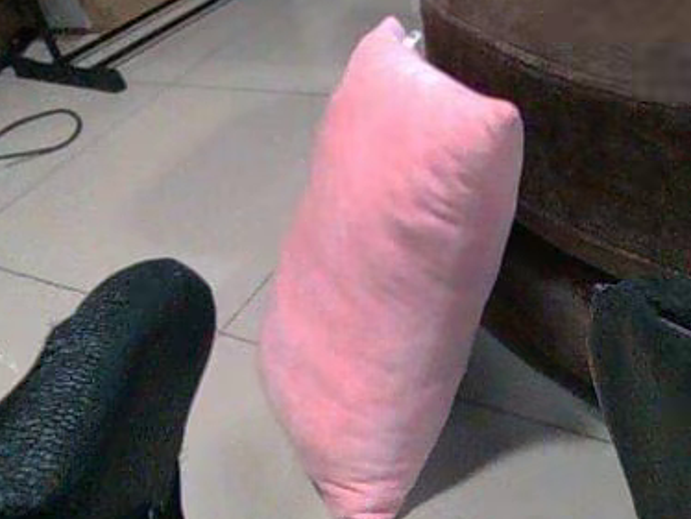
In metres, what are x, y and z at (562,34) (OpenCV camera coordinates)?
(0.135, -0.139, 0.461)

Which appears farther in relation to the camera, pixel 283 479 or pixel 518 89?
pixel 283 479

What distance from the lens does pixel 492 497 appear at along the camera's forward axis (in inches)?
25.46

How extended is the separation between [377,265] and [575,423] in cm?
26.6

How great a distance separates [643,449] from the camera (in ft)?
0.286

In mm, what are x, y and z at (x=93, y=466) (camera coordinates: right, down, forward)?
(-21, 18, 64)

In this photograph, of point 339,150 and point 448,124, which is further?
point 339,150

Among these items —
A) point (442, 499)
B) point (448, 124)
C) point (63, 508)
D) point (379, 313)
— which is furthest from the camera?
point (442, 499)

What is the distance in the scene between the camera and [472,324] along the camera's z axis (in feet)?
1.868

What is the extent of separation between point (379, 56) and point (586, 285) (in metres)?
0.244

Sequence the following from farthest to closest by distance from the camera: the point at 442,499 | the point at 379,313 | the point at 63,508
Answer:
the point at 442,499 > the point at 379,313 > the point at 63,508

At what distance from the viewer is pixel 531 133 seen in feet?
1.660

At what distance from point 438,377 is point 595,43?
10.74 inches

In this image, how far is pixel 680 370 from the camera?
3.03 inches

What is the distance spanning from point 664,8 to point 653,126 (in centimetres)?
6.7

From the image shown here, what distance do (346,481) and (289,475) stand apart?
0.096 metres

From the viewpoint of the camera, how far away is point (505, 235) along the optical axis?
52.3 cm

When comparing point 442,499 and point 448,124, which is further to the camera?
point 442,499

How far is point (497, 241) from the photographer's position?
521 mm

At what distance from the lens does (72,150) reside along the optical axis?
1.336 m

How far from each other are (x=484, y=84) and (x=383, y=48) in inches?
4.68

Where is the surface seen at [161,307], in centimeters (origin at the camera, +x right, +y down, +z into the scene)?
(-2.1, 0.5, 8.5)

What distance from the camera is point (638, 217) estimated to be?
474 millimetres
